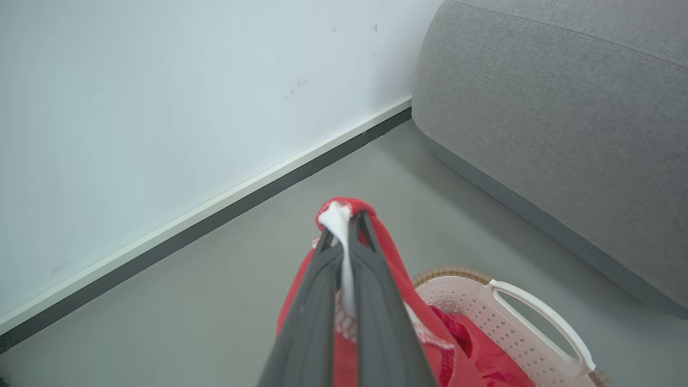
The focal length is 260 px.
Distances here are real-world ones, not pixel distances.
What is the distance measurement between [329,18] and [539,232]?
0.524 metres

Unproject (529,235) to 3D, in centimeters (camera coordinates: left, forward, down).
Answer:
(-33.3, 46.7, 5.7)

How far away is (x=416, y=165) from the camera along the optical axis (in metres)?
0.599

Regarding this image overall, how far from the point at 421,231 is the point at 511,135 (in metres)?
0.221

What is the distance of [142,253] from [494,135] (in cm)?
63.2

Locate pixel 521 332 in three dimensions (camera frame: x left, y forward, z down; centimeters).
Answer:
(-19.9, 28.9, 14.7)

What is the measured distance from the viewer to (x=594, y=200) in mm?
313

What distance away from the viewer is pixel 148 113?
0.357 m

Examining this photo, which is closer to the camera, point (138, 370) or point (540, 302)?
point (540, 302)

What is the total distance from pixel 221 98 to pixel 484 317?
19.14 inches

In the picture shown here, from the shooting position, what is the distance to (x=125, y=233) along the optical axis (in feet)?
1.436

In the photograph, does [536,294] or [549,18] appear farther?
[536,294]

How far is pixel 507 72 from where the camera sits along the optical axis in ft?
1.086

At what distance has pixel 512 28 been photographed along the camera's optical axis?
314mm

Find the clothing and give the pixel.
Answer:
[394, 263]

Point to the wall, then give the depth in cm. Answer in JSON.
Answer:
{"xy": [134, 107], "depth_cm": 34.3}

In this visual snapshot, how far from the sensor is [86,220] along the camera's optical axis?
38.8 cm

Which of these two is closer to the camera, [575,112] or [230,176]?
[575,112]

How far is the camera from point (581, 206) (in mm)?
330
